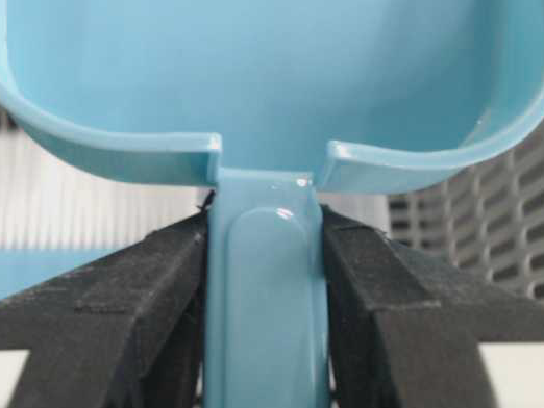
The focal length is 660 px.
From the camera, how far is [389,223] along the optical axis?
1.432 ft

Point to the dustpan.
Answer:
[266,302]

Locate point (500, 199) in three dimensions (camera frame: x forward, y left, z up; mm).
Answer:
(380, -132, 3)

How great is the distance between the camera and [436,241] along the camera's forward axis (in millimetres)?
442

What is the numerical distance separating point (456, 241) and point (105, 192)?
0.726ft

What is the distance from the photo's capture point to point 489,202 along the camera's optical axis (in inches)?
15.40

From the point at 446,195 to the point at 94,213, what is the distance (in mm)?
220

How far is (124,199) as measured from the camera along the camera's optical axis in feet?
1.235

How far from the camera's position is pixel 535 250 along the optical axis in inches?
13.70

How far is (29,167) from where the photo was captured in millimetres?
380

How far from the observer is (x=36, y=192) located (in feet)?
1.231

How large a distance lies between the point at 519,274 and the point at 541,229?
2.7 cm

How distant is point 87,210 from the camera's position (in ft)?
1.223

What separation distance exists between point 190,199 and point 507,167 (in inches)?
7.07

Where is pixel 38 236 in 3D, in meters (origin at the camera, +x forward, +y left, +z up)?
(0.366, 0.129, -0.018)
